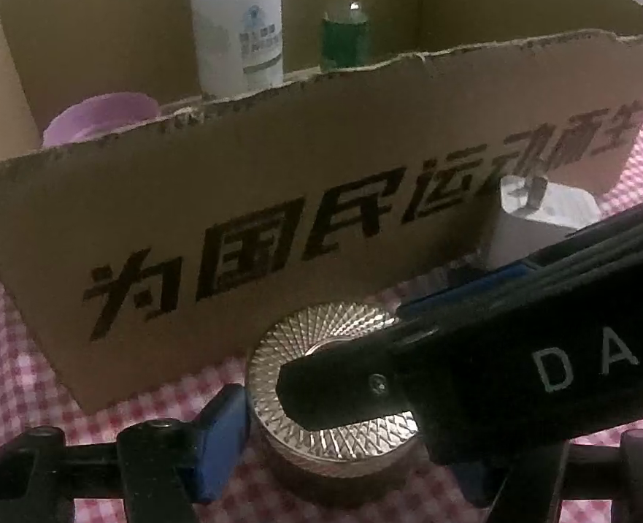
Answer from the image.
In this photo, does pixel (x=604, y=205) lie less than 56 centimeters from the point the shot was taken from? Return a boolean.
true

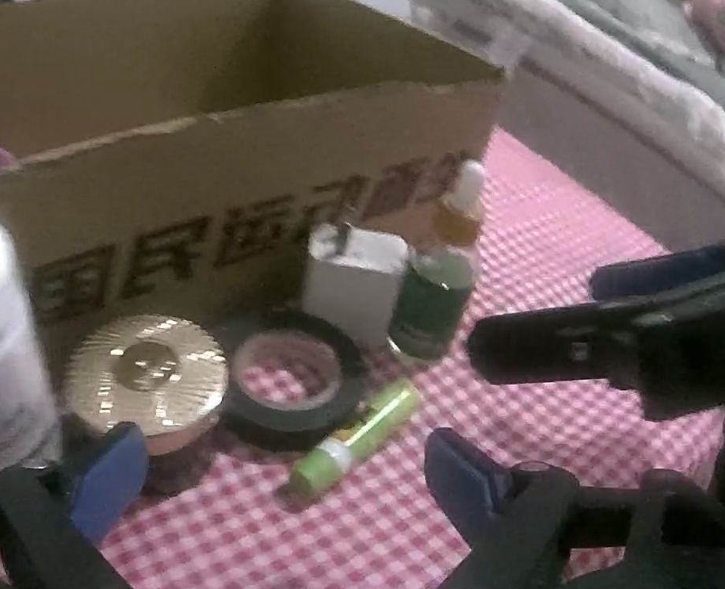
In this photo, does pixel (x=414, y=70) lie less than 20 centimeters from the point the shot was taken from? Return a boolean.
false

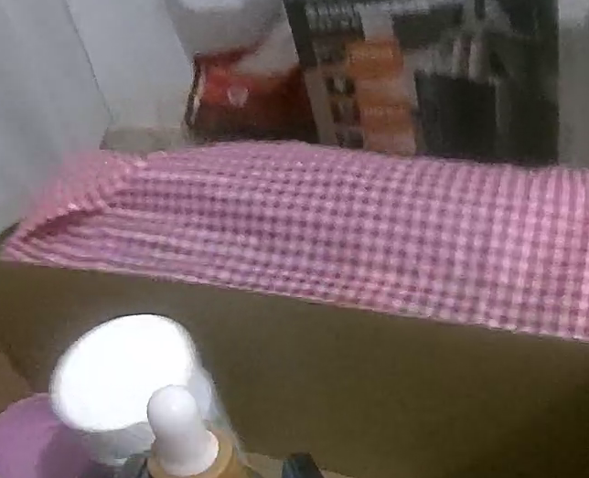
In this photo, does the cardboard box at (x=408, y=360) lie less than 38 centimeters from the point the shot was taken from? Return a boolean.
true

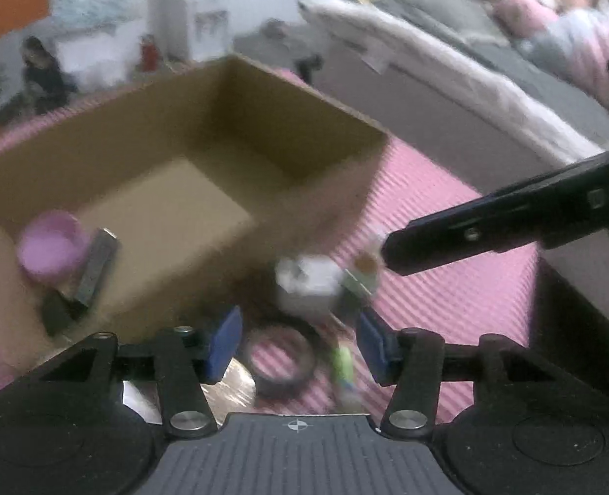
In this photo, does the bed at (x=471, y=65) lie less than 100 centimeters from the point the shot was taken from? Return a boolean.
true

